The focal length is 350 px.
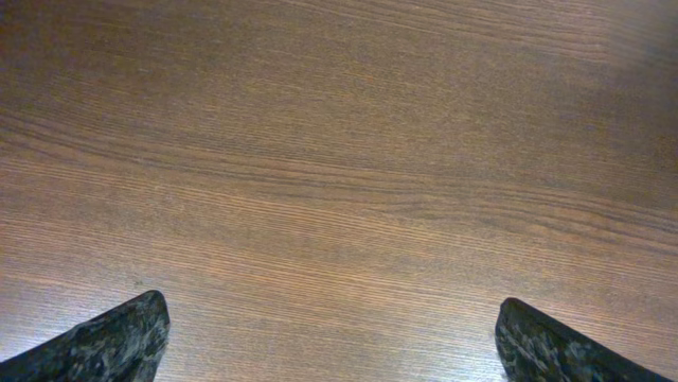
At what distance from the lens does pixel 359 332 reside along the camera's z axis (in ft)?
0.931

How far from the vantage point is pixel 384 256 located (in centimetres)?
29.1

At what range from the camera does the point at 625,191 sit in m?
0.306

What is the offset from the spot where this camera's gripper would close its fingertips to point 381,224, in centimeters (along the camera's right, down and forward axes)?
(3.7, -0.6, 19.9)

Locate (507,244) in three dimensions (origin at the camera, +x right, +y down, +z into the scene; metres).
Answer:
(0.146, 0.046, 0.296)

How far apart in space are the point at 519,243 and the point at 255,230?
227mm

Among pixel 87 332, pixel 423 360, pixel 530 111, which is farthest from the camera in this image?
pixel 530 111

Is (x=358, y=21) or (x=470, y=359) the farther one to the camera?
(x=358, y=21)

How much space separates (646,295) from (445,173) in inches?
8.04

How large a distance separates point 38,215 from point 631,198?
51.4 centimetres

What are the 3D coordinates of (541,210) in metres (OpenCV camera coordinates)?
(0.178, 0.017, 0.301)

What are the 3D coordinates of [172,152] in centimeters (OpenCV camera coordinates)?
(-14.4, -3.4, 29.4)

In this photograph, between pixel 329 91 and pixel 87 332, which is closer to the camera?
pixel 87 332

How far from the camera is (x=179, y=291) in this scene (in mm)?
282

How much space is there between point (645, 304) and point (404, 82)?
285 mm

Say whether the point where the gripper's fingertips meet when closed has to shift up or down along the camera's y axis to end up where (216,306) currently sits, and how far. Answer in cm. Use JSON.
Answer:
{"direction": "down", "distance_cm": 6.0}

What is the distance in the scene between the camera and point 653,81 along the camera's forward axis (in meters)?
0.319

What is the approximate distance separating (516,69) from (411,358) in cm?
27.2

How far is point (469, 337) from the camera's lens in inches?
11.28

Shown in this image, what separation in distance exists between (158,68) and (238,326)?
0.233m

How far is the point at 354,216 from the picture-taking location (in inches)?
11.57

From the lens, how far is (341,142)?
30.1 cm

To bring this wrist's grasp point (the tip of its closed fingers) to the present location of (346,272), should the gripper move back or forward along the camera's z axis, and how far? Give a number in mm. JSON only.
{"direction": "forward", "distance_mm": 193}

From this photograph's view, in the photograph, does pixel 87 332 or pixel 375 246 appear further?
pixel 375 246

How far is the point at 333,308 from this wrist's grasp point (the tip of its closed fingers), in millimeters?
200

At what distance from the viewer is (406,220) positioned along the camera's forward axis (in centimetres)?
29.5

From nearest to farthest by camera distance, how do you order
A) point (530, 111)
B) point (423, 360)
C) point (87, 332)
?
point (87, 332)
point (423, 360)
point (530, 111)
